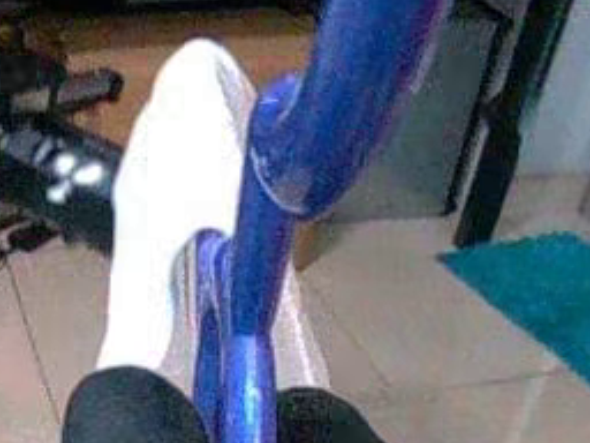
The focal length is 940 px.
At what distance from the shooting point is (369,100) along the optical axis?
0.214 ft

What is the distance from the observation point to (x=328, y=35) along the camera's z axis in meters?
0.063

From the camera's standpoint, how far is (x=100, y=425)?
2.97 inches

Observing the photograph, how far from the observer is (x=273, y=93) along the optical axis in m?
0.070

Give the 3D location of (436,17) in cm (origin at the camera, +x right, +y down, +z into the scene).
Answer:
(0.9, -1.3, 6.2)

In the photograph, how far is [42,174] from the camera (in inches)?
11.60

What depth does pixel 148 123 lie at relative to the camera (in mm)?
214

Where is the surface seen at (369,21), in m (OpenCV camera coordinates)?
(0.004, -0.012, 0.061)

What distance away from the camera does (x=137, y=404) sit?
78mm

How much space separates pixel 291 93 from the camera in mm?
69

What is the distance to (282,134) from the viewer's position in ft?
0.225
